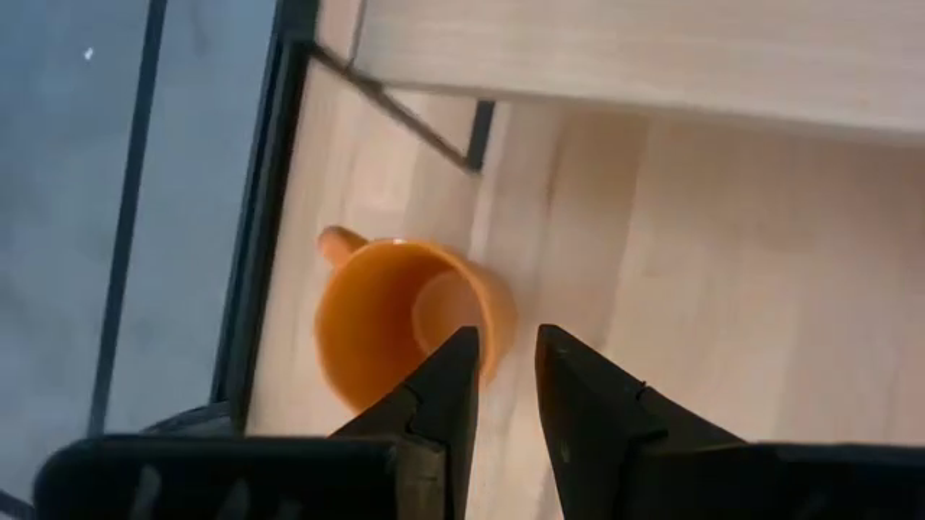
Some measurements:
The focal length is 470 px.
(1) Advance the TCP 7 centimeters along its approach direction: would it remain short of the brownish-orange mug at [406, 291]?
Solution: Yes.
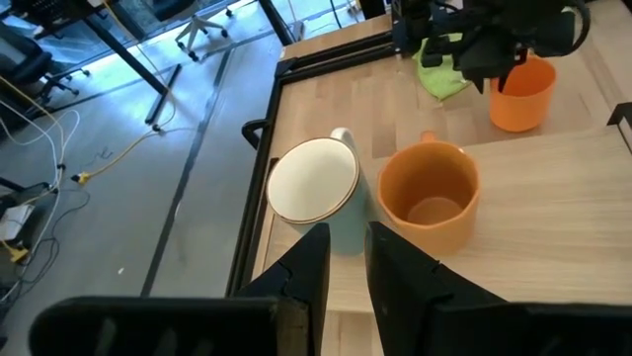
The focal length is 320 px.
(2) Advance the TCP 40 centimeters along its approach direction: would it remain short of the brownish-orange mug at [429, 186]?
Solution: No.
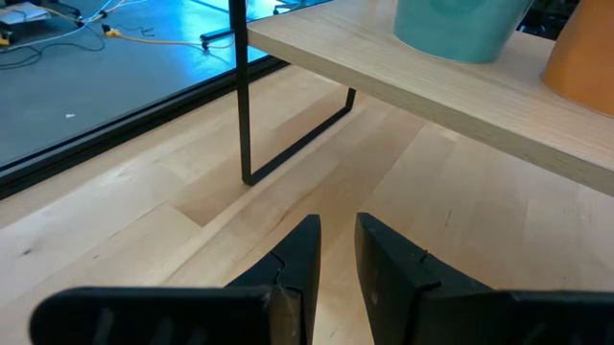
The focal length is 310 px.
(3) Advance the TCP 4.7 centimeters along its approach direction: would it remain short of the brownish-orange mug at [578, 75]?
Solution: Yes.
